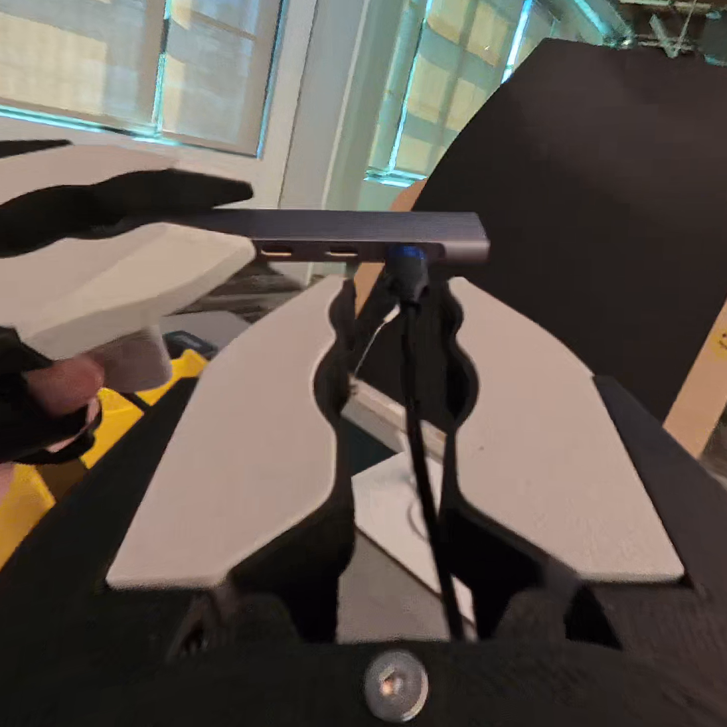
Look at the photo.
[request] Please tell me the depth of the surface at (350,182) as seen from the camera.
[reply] Approx. 3.749 m.
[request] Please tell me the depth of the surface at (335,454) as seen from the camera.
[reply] Approx. 0.082 m.
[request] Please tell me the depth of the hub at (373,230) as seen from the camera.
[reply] Approx. 0.149 m.
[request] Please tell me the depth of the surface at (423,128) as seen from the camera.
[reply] Approx. 4.619 m.
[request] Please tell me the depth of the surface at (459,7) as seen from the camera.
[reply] Approx. 4.257 m.
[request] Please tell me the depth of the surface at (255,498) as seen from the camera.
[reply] Approx. 0.077 m.
